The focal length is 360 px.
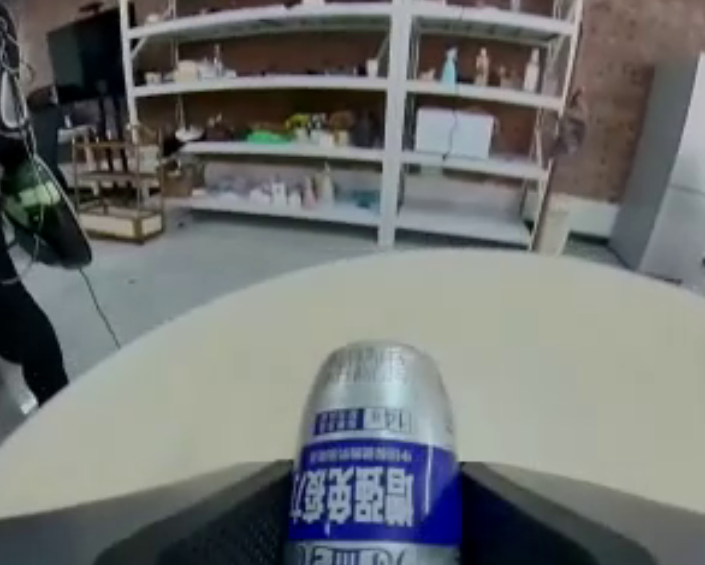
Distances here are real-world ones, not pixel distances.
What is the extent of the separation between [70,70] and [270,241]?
99.19 inches

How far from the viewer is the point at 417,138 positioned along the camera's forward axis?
7.088ft

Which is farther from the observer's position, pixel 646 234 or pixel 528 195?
pixel 528 195

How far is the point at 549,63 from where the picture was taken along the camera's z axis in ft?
6.802

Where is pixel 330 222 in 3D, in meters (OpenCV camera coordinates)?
(-0.173, -0.470, 2.843)

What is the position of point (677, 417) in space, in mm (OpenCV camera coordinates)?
(327, 137, 278)

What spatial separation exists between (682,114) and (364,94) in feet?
7.233

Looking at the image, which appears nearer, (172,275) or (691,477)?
(691,477)

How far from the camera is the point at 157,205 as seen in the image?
2737 millimetres

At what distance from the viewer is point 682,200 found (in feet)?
6.290

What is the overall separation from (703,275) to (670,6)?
2173 mm

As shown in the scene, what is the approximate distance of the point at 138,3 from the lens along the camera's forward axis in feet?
8.457

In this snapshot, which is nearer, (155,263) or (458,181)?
(155,263)

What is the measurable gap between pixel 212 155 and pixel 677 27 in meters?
3.870

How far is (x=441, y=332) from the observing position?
0.384 metres

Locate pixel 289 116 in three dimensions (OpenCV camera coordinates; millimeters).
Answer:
(-503, -1308, 2734)

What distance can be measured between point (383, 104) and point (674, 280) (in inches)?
100.83

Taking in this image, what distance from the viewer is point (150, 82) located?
2490 millimetres

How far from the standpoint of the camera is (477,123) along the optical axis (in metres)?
2.034

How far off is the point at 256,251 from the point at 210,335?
2112mm

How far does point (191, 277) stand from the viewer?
6.849ft
